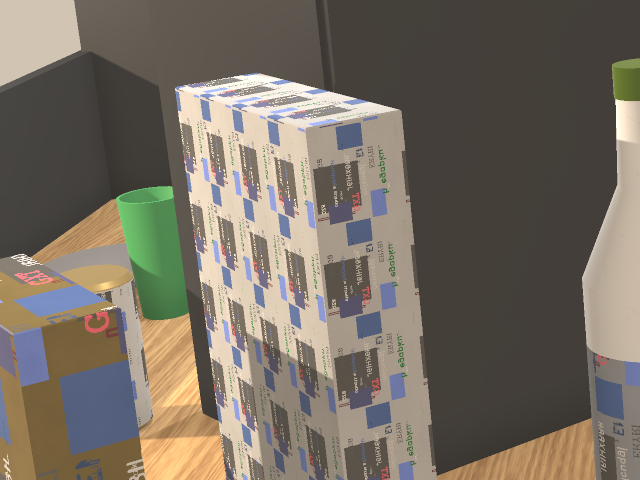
Quick check: how far is the surface at (x=289, y=406) from the cup at (x=154, y=251)? (Unit: meters) Answer in JSON.
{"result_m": 0.60}
distance camera the surface at (x=12, y=450)
(Unit: meters) Answer in JSON.
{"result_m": 0.92}
Is the surface at (x=434, y=260) located more distant from the camera compared to the surface at (x=209, y=371)? Answer in JSON.
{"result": false}
Compute the norm of the vector from the surface at (x=39, y=209) to the surface at (x=12, y=450). (Unit: meters) Answer in JSON.
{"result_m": 0.96}
Is the cup at (x=154, y=251) more than 2 m from where the picture was taken? Answer in JSON.
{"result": false}
So is the surface at (x=103, y=233) further from the camera than 4 m, would you say? Answer in JSON.
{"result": false}
Give me the range from the camera to the surface at (x=39, y=209). (Unit: meters) Answer in JSON.
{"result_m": 1.86}
